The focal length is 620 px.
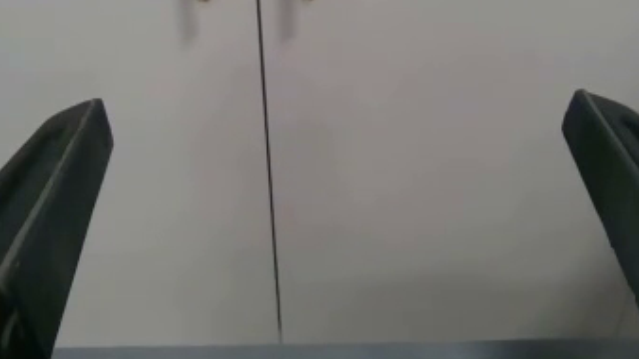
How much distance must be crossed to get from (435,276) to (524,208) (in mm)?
119

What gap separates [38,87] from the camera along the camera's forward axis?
501 millimetres

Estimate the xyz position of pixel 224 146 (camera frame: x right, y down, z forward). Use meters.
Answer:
(-0.085, -0.030, 0.546)

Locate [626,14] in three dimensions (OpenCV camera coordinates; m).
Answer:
(0.240, -0.130, 0.485)

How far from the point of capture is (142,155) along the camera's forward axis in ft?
1.797

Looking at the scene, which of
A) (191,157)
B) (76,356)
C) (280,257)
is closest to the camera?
(191,157)

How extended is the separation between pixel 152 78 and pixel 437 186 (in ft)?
0.904

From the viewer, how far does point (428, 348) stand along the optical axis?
0.799m

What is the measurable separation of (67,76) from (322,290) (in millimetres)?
338

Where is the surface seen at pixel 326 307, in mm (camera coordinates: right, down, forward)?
(6, 138, 683)

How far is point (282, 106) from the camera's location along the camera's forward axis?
1.716 ft

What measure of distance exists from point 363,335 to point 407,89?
32.0 centimetres

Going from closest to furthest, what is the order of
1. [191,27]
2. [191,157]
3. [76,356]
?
[191,27], [191,157], [76,356]

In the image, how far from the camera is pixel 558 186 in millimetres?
589

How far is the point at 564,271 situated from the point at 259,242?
1.046 feet

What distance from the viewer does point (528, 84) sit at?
520 mm

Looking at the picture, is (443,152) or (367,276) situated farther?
(367,276)

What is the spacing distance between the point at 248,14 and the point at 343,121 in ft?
0.413

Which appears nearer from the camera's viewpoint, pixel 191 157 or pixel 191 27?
pixel 191 27

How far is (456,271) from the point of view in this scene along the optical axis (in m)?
0.656

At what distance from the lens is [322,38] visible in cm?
48.6

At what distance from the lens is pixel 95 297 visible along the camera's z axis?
0.660m

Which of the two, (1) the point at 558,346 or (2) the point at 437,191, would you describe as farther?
(1) the point at 558,346
